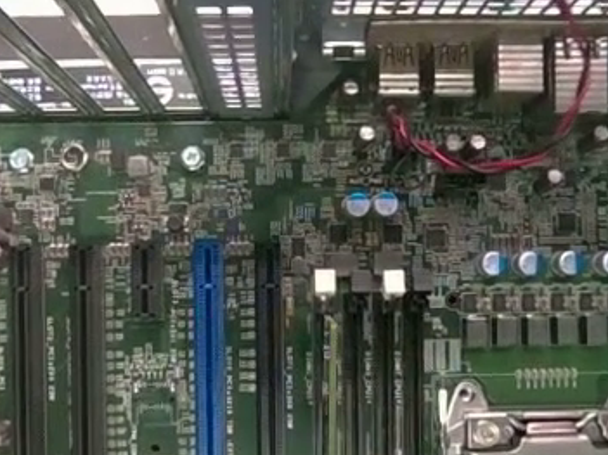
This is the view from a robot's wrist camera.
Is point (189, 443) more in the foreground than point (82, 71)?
No.

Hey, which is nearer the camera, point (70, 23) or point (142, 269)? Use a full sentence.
Between point (70, 23) and point (142, 269), the one more in the foreground is point (70, 23).

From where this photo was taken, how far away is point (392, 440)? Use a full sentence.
From where the picture was taken, point (392, 440) is about 22.8cm away.

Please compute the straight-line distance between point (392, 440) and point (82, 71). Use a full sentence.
The actual distance between point (392, 440) and point (82, 71) is close to 15.2cm.

